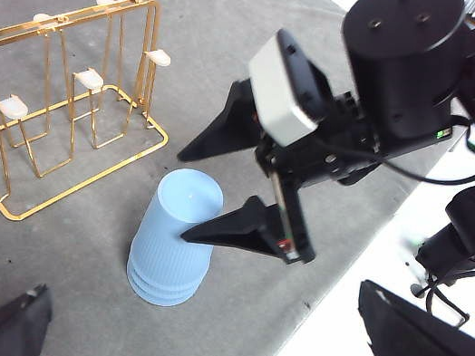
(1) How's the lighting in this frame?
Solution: Bright and fairly even
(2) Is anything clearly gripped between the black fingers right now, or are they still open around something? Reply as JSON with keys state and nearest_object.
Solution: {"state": "open", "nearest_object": "light blue cup stack"}
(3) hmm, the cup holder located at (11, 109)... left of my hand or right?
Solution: left
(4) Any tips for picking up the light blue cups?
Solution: Grip gently, keep them upright
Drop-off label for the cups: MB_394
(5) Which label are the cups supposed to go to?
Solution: The cups should go to MB_394.
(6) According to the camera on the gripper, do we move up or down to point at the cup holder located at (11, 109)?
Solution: up
